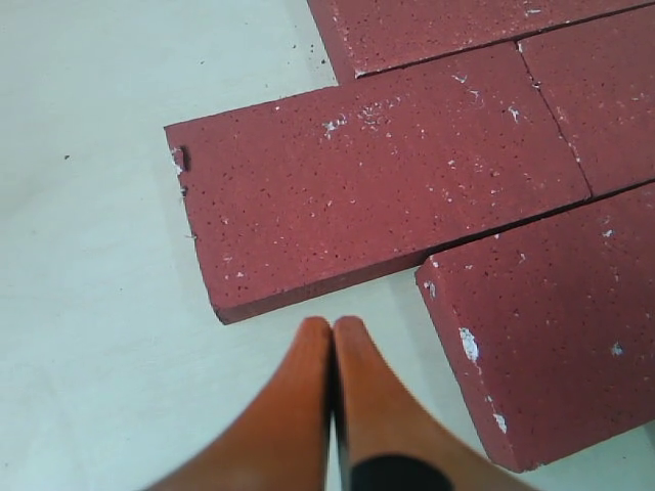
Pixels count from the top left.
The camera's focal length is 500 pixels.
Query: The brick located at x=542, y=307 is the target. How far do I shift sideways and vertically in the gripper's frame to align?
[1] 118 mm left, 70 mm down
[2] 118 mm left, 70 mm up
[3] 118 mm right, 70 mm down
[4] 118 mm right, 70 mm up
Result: [3]
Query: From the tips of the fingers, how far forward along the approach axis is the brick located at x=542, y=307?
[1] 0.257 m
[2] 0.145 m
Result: [2]
